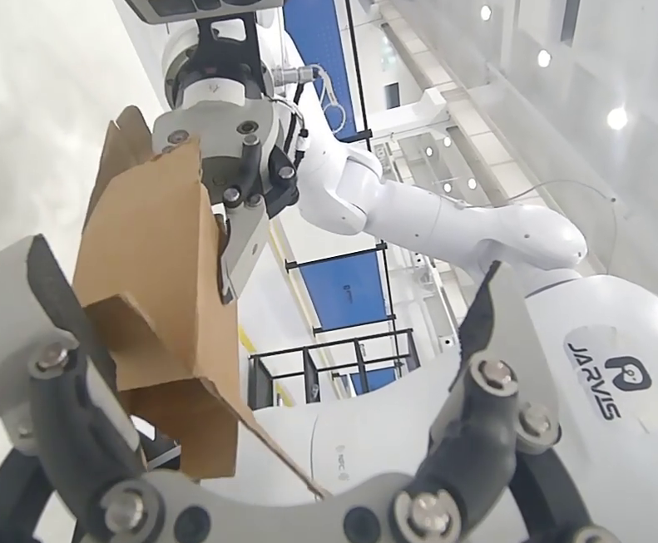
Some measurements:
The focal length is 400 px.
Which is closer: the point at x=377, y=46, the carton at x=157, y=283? the carton at x=157, y=283
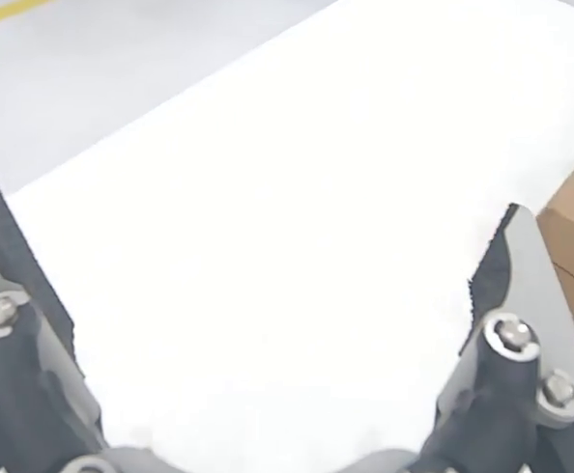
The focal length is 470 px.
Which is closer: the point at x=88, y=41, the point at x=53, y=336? the point at x=53, y=336
